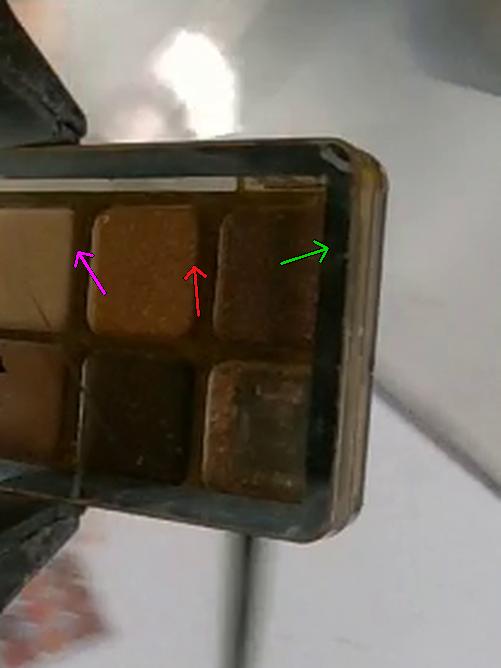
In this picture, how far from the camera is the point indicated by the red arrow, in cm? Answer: approx. 12.3 centimetres
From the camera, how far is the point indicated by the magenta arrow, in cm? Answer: approx. 13.0 centimetres
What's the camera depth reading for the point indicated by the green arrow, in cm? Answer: approx. 11.7 centimetres
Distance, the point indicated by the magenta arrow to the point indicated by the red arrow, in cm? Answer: approx. 1.8 centimetres
